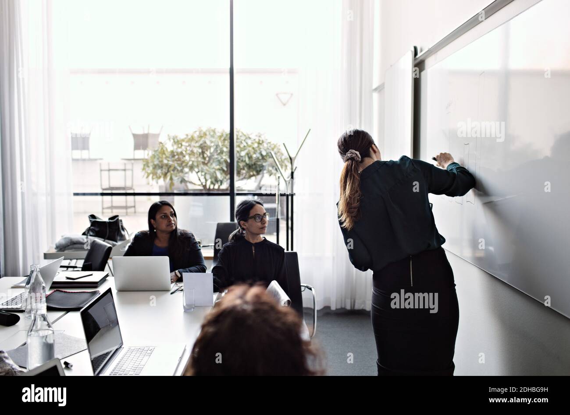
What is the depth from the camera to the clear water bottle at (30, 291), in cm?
240.4
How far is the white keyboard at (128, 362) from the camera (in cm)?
186.9
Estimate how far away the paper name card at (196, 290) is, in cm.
252.3
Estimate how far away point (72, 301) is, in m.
2.689
